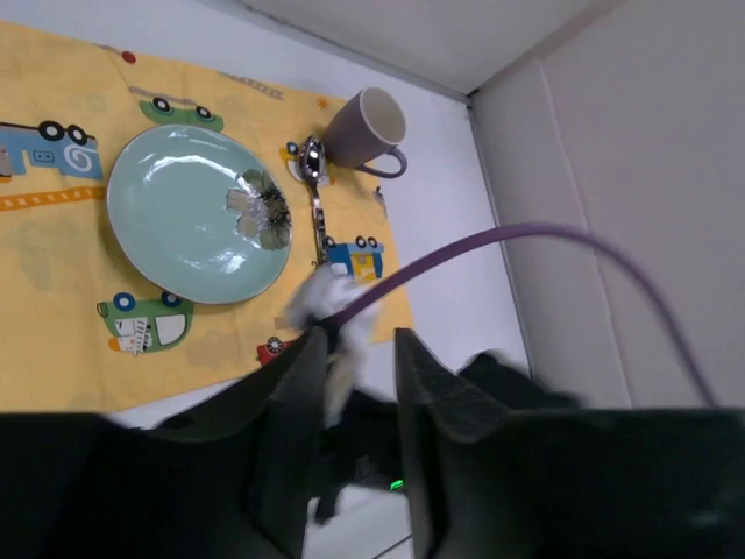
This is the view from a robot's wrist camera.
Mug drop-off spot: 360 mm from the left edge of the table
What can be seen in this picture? A pale green plate with a flower design, a spoon and a mug sit on a yellow cloth printed with cartoon vehicles, with dark gripper fingers in the foreground.
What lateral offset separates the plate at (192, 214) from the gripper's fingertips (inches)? Should be 7.3 inches to the left.
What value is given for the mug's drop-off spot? 360 mm
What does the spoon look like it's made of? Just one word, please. Metal
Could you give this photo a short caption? Plate, spoon and mug on a yellow cloth
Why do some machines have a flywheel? A flywheel stores rotational energy and helps keep the machine's speed steady.
